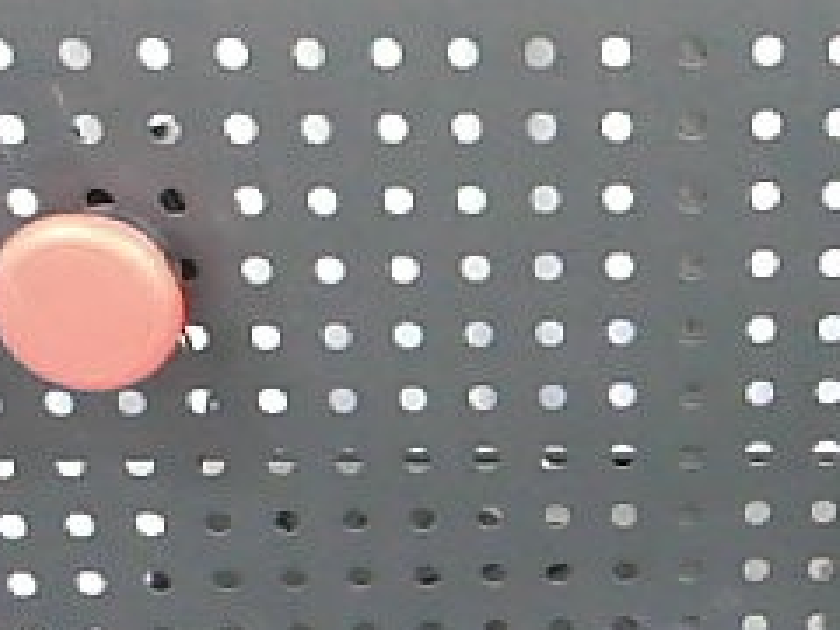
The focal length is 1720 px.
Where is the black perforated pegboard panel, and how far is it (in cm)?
(617, 127), 36.5 cm
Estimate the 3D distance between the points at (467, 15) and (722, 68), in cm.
5.4
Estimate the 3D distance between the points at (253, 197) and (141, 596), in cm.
10.6
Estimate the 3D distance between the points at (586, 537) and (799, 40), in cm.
12.7
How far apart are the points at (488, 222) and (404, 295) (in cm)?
2.5
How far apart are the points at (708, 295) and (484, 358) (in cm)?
5.2
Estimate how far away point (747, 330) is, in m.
0.39
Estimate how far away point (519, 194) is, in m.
0.37
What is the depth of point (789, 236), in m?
0.38
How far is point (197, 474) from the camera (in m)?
0.40
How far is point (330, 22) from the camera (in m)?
0.35
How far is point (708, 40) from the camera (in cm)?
35.8
